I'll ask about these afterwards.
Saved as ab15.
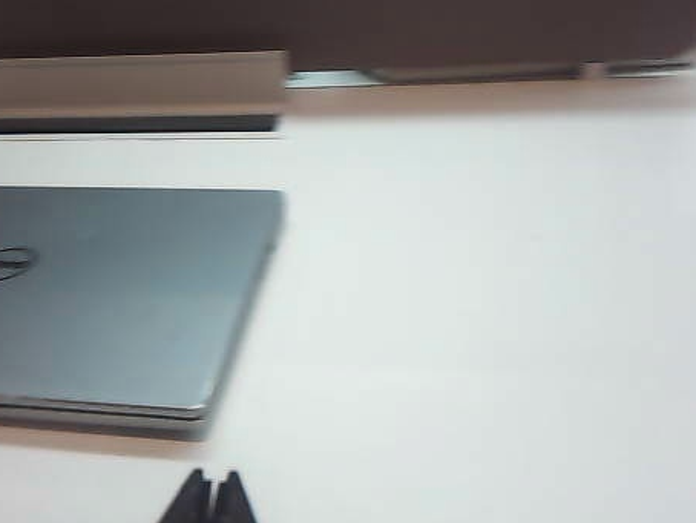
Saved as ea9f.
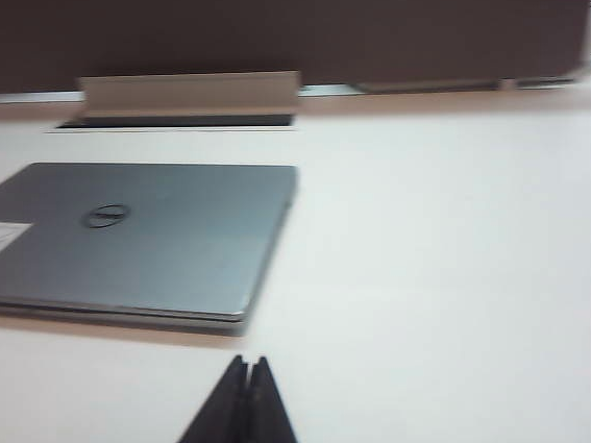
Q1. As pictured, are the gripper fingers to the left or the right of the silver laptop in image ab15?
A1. right

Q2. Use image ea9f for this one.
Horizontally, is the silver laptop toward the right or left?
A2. left

